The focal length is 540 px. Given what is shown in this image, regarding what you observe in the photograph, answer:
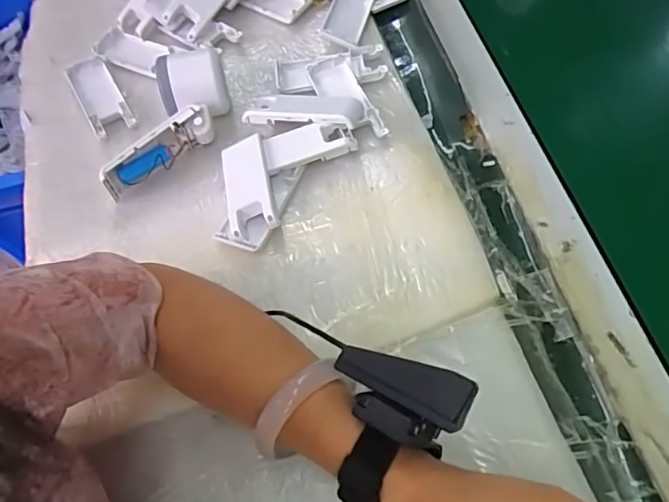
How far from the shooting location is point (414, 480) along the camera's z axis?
268mm

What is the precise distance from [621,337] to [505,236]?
0.111 metres

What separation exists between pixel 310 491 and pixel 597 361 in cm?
21.5

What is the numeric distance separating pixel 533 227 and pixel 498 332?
98mm

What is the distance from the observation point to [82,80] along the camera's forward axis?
0.536 metres

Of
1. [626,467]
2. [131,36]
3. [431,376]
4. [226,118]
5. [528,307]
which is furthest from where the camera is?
[131,36]

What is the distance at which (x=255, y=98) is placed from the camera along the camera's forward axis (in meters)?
0.499

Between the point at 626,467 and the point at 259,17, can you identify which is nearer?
the point at 626,467

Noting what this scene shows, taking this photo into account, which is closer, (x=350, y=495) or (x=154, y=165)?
(x=350, y=495)

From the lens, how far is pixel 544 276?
411 millimetres

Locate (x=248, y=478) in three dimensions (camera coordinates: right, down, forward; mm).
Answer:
(-57, 150, 356)

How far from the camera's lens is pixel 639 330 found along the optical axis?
1.265 feet

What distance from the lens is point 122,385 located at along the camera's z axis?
37.6 centimetres

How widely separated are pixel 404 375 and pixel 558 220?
0.743 ft

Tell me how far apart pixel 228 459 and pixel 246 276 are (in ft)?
0.431

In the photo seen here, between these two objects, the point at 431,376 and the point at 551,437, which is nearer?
the point at 431,376

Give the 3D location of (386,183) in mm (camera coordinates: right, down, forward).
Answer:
(43, -56, 452)

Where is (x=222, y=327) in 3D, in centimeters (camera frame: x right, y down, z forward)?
(-6.8, 4.7, 33.0)

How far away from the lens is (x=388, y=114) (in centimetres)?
48.3

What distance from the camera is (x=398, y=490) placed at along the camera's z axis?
26.9 cm

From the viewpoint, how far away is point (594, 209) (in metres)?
0.444

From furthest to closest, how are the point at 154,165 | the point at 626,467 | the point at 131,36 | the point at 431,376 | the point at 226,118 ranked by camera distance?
the point at 131,36, the point at 226,118, the point at 154,165, the point at 626,467, the point at 431,376

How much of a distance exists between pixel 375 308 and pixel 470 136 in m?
0.187
